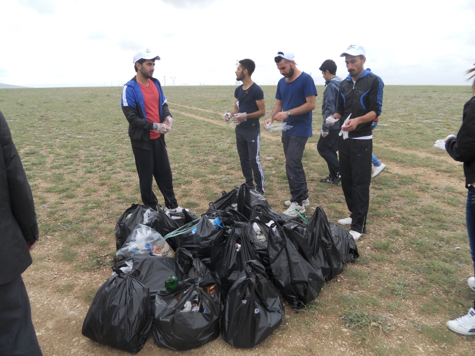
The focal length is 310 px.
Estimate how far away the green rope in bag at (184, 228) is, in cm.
324.6
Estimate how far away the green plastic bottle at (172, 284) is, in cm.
243.8
